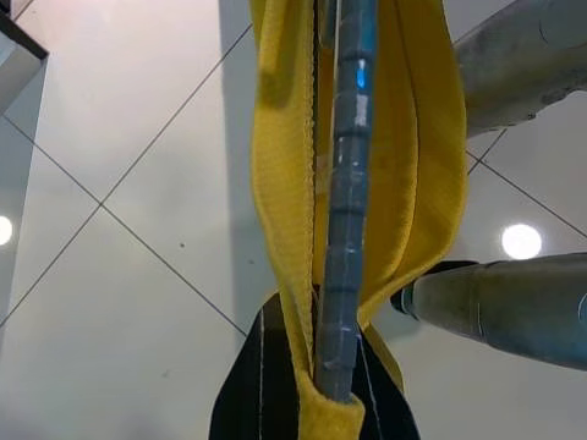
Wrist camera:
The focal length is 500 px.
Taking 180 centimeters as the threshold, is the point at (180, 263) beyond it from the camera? Nope
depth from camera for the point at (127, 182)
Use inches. Roughly 42.5 inches
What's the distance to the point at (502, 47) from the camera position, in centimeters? Roughly 42.4 centimeters
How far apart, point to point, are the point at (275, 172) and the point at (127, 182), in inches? Roughly 41.8 inches
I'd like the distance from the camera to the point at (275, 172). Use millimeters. Roughly 84 millimeters
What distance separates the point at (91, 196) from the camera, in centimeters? Roughly 107.2 centimeters
